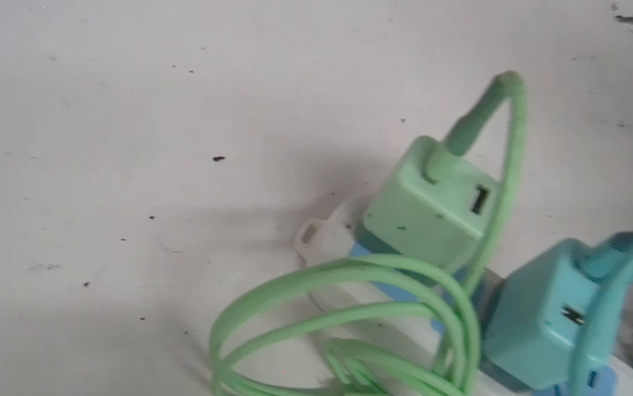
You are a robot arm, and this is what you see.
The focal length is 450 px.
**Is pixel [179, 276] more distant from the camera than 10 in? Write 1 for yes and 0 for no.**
0

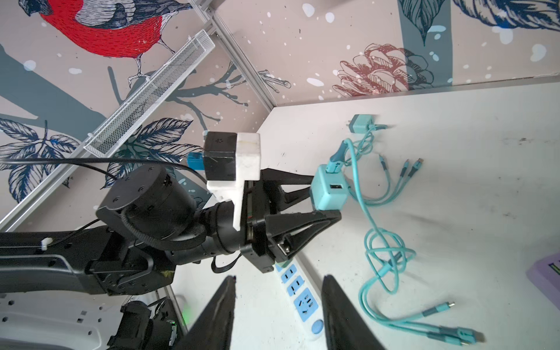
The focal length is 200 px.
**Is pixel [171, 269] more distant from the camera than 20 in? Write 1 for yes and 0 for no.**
0

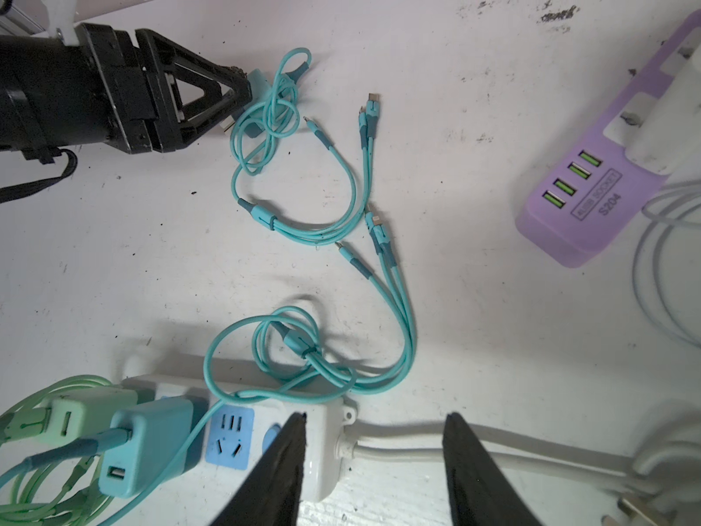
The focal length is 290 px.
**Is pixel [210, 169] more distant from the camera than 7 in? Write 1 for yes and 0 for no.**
1

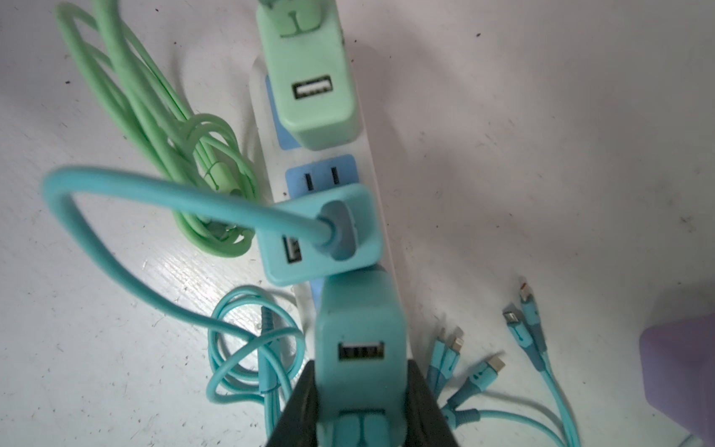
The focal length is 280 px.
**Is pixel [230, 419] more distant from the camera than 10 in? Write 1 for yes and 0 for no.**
0

